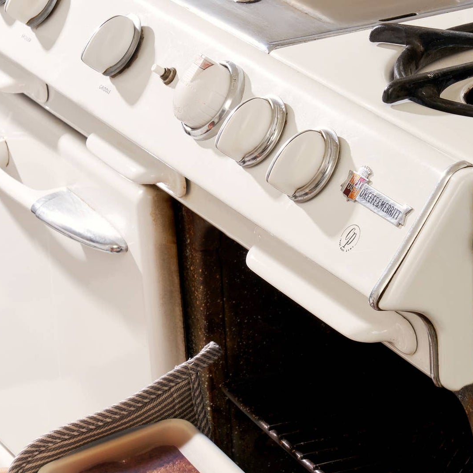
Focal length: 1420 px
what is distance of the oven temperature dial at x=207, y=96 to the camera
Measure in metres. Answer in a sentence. In camera coordinates, the oven temperature dial at x=207, y=96 has a depth of 1.30 m.
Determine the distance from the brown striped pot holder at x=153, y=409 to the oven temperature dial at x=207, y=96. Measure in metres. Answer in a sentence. The direct distance between the brown striped pot holder at x=153, y=409 and the oven temperature dial at x=207, y=96 works out to 0.33 m.
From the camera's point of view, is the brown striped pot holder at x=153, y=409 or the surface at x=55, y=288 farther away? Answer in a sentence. Comparing the surface at x=55, y=288 with the brown striped pot holder at x=153, y=409, the object at greater depth is the surface at x=55, y=288.
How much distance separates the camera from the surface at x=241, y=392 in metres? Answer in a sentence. In this image, the depth of the surface at x=241, y=392 is roughly 1.60 m.
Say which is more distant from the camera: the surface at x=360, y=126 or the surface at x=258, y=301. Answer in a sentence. Of the surface at x=360, y=126 and the surface at x=258, y=301, the one sitting further away is the surface at x=258, y=301.
